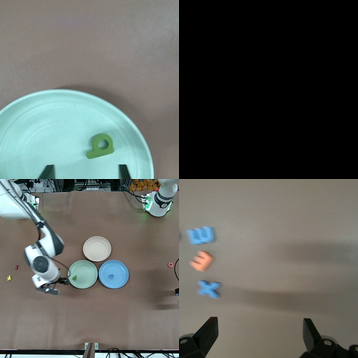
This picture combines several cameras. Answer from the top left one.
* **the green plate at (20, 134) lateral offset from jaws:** left: 0.084 metres
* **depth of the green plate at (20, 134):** 0.215 metres
